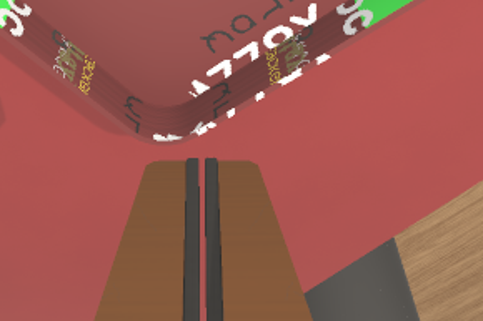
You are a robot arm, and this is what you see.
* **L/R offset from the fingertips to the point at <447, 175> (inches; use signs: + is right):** 4.0
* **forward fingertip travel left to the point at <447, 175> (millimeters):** 100
